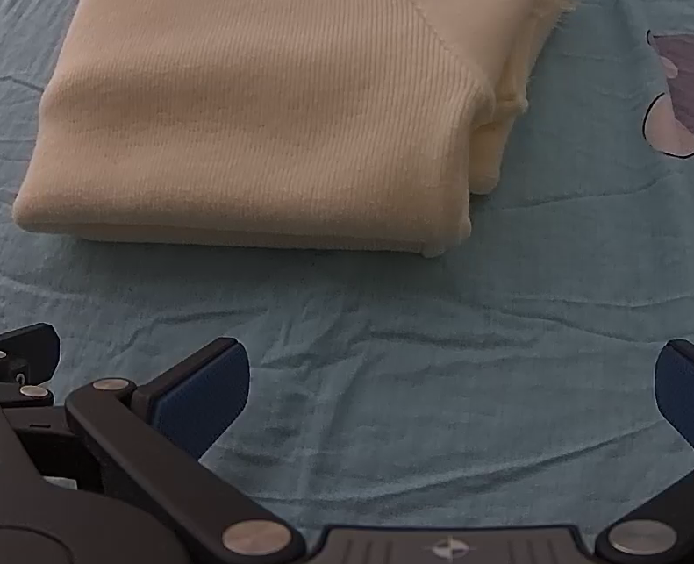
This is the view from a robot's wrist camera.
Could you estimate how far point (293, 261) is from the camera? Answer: 26.3cm
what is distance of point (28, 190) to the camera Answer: 25.7cm
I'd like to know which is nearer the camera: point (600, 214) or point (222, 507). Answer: Point (222, 507)
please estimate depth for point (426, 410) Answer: 23.6cm
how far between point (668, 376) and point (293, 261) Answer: 16.8cm
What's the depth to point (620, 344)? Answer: 23.2cm
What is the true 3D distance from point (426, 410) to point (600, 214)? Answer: 10.7cm
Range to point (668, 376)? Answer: 12.2cm
